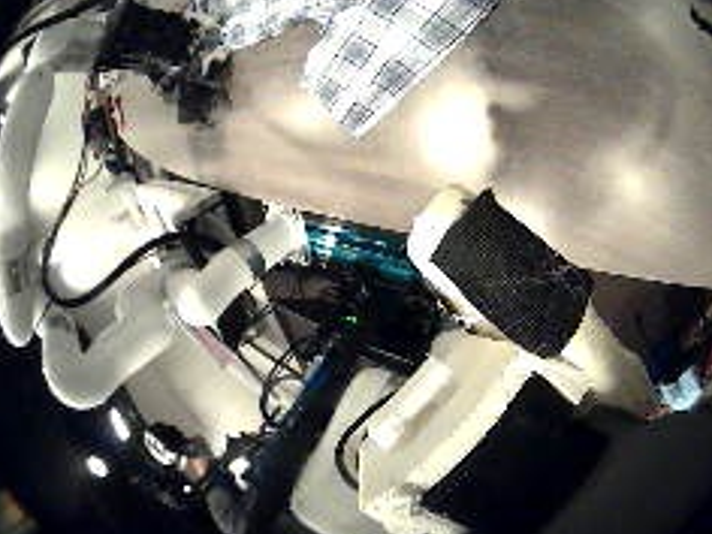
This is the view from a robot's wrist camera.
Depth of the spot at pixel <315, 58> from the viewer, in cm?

21.2 centimeters

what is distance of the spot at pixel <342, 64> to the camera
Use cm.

20.5 centimeters

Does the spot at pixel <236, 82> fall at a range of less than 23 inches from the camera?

Yes

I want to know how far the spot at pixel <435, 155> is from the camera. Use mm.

227 millimeters

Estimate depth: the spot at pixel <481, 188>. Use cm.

22.4 centimeters

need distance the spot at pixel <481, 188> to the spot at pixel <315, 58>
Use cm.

26.3 centimeters

